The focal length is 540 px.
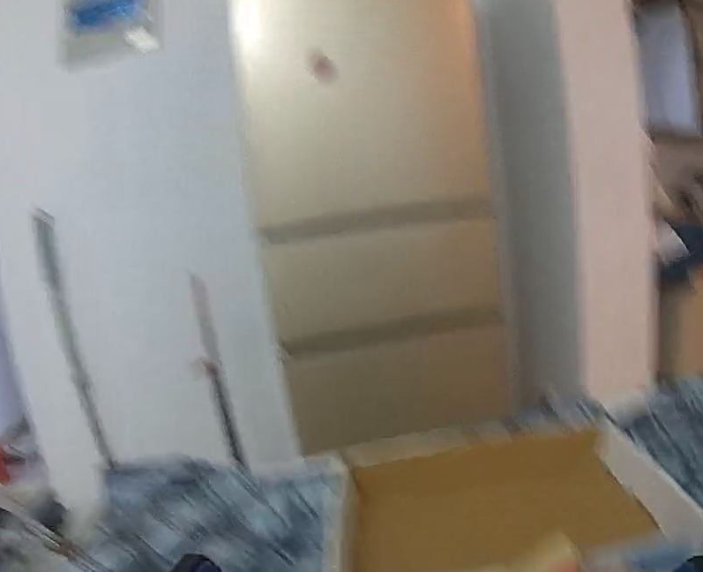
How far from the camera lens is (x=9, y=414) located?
311.3cm

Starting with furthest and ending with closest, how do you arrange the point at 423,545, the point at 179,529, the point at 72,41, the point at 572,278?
the point at 72,41 > the point at 572,278 > the point at 179,529 > the point at 423,545

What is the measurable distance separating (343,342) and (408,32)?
71.5cm

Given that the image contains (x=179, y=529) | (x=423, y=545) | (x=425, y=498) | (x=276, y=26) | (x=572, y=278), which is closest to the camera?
(x=423, y=545)

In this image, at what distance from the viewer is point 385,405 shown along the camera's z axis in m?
1.207

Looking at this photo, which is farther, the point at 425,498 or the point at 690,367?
the point at 690,367

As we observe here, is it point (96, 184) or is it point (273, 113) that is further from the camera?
point (96, 184)

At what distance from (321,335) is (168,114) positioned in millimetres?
918

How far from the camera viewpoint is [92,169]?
1.558 m

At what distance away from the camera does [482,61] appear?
1.688 m

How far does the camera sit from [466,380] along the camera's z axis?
1219 mm

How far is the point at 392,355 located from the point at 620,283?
66.1cm

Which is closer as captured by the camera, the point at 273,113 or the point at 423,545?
the point at 423,545

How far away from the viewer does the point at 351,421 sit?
1204 mm

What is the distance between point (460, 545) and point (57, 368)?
1638 millimetres

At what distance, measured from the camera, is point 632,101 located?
1277 millimetres

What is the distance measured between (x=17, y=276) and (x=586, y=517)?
5.839ft

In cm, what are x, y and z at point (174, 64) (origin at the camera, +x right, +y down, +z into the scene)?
(-57.3, -71.1, 155.5)

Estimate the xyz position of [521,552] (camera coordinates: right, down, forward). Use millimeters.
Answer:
(117, 185, 333)

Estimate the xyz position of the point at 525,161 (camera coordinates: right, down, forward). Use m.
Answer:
(0.506, -0.390, 1.559)

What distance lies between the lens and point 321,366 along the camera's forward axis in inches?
46.62

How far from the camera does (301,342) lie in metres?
1.177

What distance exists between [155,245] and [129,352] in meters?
0.342
